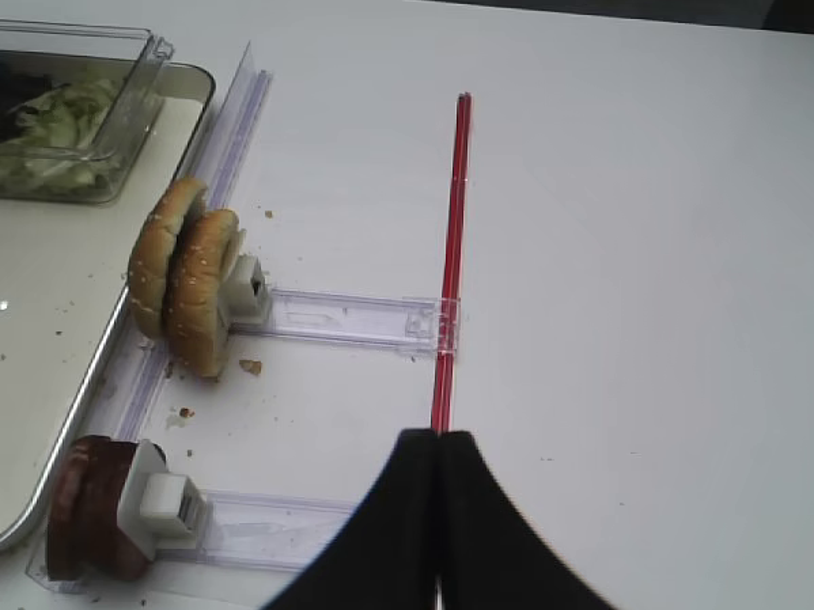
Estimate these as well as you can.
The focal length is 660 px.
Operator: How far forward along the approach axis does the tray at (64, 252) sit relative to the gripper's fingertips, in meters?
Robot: 0.296
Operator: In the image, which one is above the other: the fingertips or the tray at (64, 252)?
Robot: the tray at (64, 252)
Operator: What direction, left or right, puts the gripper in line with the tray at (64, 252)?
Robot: left
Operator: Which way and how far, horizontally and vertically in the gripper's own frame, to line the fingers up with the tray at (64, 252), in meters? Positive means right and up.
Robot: (-0.231, -0.059)
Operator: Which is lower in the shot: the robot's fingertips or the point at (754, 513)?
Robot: the point at (754, 513)
